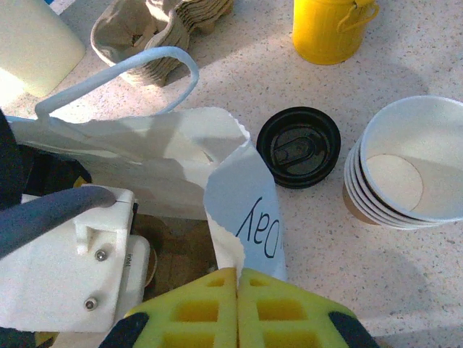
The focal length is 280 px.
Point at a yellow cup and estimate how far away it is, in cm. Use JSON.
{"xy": [328, 28], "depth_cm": 31.2}
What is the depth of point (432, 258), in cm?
29.2
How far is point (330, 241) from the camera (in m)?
0.316
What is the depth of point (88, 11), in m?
0.486
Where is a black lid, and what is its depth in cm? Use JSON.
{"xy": [299, 141], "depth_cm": 32.5}
